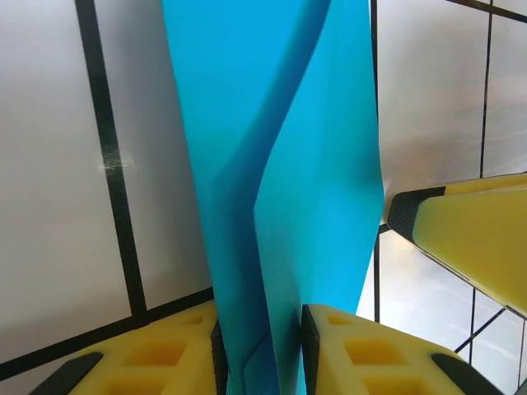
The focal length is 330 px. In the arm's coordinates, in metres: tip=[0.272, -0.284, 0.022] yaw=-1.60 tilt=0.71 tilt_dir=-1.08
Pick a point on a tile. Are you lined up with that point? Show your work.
Tile: pixel (158, 177)
Spot straight below the gripper: (266, 317)
Offset right in the picture ≈ -0.024 m
Offset up in the picture ≈ 0.041 m
Picture right, in the arm's axes = (cos(yaw), sin(yaw)) = (cos(-1.60), sin(-1.60)) = (-0.029, -1.000)
Picture up, in the arm's axes = (-sin(yaw), cos(yaw)) = (1.000, -0.029)
Move = offset right * picture right + offset up * picture up = -0.024 * (-0.029, -1.000) + 0.041 * (1.000, -0.029) = (0.042, 0.023) m
Target = tip + move = (0.272, -0.284) + (0.042, 0.023) = (0.314, -0.261) m
Distance to move = sqrt(0.042^2 + 0.023^2) = 0.048 m
Lined up (within 0.02 m)? 0.048 >= 0.02, so no
